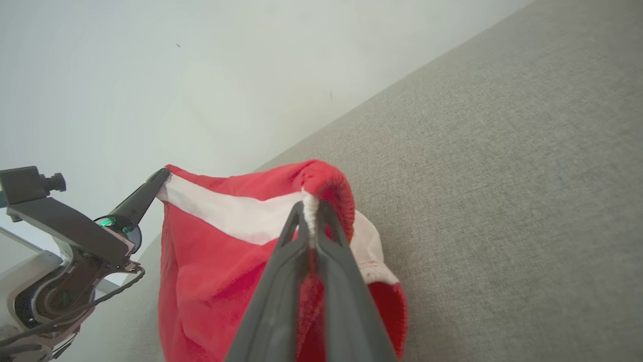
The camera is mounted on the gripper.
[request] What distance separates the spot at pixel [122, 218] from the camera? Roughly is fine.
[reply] 0.27 m or so.
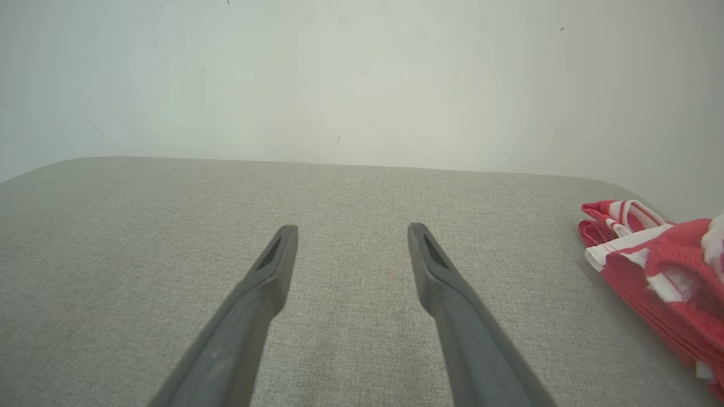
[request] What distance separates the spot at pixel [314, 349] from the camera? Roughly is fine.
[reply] 0.18 m or so.
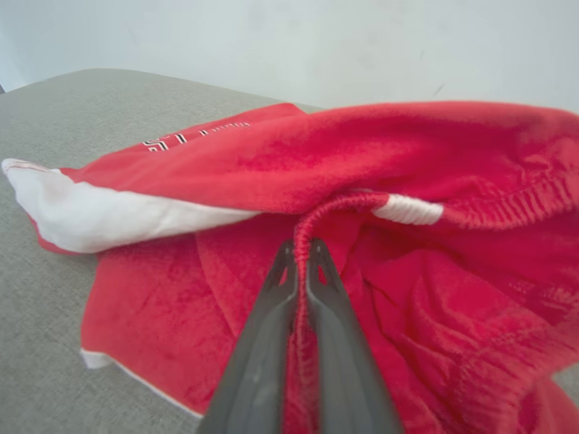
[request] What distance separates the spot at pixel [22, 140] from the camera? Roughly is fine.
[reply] 0.28 m or so.
